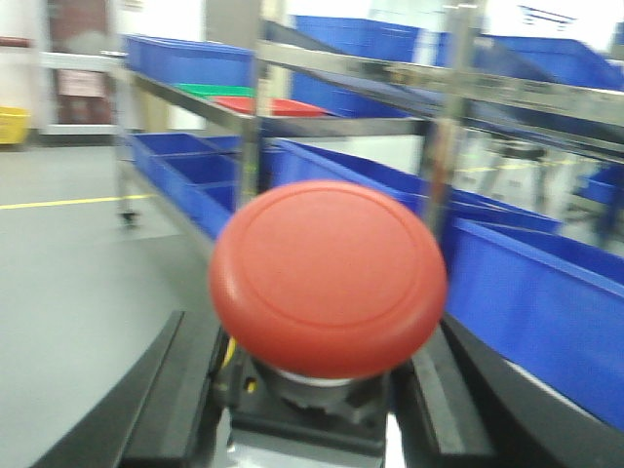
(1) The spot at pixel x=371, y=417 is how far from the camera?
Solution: approximately 91mm
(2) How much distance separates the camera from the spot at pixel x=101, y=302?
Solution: approximately 1981mm
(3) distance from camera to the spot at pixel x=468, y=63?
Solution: approximately 768mm
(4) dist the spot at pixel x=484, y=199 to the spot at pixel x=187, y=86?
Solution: approximately 1214mm
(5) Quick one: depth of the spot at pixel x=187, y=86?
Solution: approximately 1854mm
